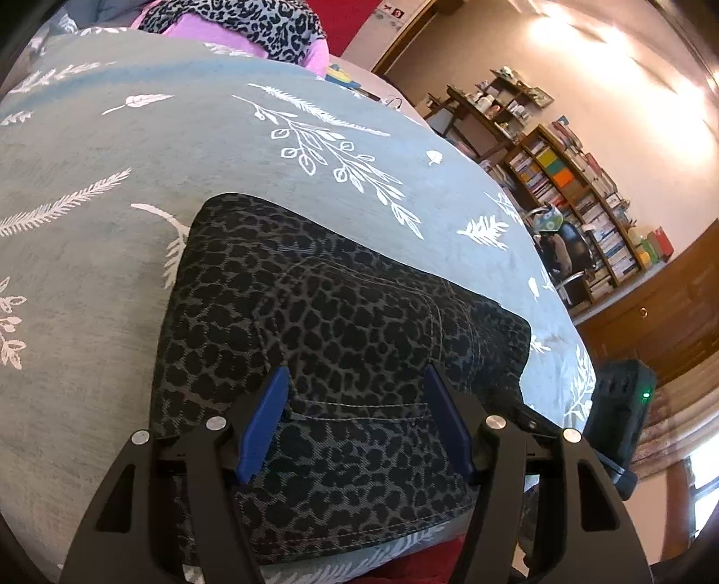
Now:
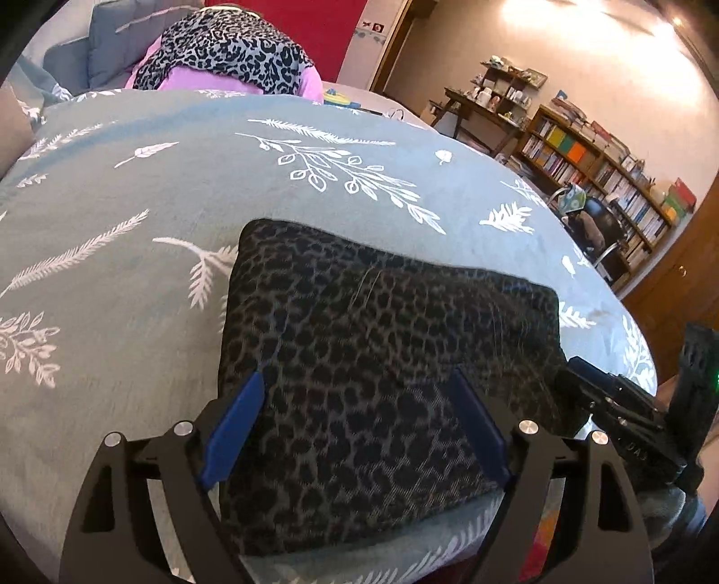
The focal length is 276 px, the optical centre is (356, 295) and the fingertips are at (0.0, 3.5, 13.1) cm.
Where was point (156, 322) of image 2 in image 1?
[127, 300]
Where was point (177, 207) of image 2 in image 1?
[161, 170]
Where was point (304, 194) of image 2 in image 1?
[293, 175]
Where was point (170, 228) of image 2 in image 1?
[151, 193]
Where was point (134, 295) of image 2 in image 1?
[105, 267]
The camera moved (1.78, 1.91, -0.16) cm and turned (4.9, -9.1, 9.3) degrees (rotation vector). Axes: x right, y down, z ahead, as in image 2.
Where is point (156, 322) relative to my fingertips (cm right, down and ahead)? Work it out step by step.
Match in image 1: (127, 300)
Lens distortion: too large to triangulate
Depth ≈ 15.7 cm
Right of the camera ≈ -14.1 cm
Down from the camera ≈ 1.9 cm
From the fingertips = (right, down, depth) − fingertips = (-14.1, 1.9, 15.7) − (0.0, 3.5, 13.1) = (-14.1, -1.6, 2.6) cm
Would closing now pinch that exact spot? no
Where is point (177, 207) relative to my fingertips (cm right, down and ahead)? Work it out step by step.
Match in image 1: (161, 170)
Lens distortion: too large to triangulate
Depth ≈ 23.2 cm
Right of the camera ≈ -18.5 cm
Down from the camera ≈ -9.1 cm
From the fingertips = (right, down, depth) − fingertips = (-18.5, -9.1, 23.2) − (0.0, 3.5, 13.1) = (-18.5, -12.6, 10.1) cm
Would closing now pinch that exact spot? no
